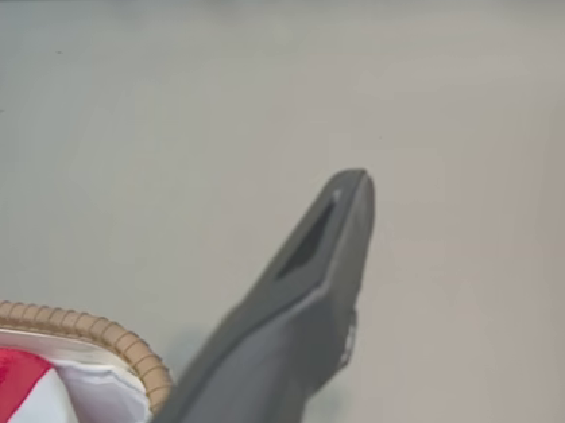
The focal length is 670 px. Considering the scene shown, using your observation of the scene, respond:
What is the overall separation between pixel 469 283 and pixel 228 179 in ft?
0.680

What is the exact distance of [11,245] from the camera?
0.566m

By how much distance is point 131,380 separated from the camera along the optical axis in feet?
1.054

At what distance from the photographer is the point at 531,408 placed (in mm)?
382

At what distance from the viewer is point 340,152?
0.525m

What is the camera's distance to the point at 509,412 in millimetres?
386

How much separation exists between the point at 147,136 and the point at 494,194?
289 millimetres

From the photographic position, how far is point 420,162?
497 millimetres

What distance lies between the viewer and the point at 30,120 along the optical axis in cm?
63.6

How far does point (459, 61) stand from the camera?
0.541m

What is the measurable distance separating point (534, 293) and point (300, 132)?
230mm

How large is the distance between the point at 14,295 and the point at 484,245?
1.090 ft

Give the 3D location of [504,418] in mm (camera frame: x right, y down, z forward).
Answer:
(129, 124, 385)

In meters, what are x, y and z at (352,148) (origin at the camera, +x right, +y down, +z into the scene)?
(0.054, -0.048, 0.523)

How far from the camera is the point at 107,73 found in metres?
0.646

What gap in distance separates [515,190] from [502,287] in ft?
0.252

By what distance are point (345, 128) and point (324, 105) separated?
0.107 feet

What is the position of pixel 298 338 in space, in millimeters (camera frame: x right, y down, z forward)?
(2, 15, 84)
